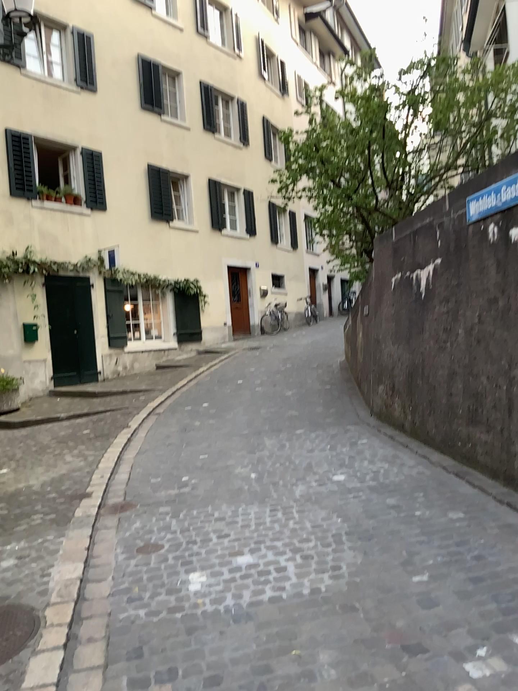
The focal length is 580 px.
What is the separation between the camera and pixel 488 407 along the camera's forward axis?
4328mm

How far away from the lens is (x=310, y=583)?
2.95 metres

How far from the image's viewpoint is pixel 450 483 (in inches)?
167

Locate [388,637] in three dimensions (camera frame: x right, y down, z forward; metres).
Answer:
(0.54, 1.23, 2.42)

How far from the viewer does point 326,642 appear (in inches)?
95.4

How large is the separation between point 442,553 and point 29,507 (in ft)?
10.1

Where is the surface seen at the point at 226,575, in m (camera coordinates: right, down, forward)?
(-0.18, 1.26, 3.13)

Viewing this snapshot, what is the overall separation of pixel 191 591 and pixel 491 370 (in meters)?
2.71

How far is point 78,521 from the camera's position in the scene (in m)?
4.15

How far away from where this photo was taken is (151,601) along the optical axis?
292cm

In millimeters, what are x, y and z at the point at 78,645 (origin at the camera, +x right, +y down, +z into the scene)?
(-818, 1357, 2590)

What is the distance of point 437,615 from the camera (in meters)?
2.54

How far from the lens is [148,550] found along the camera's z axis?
11.7 ft

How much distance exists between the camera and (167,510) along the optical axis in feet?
13.9
